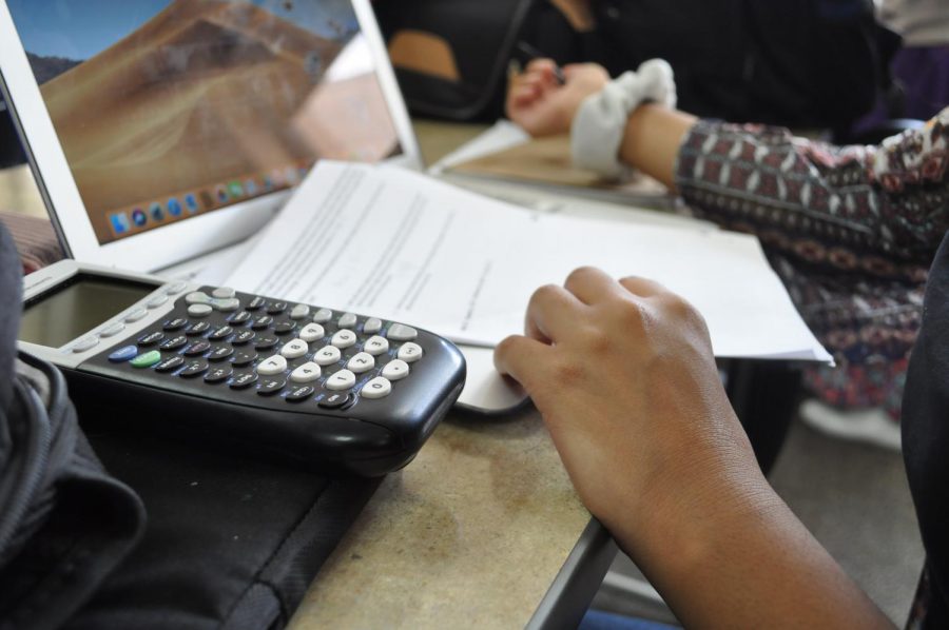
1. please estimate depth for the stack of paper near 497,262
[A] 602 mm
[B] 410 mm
[A]
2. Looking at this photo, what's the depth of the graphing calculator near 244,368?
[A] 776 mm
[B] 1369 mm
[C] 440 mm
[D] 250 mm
[C]
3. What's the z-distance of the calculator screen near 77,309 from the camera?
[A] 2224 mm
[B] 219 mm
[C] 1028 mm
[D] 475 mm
[D]
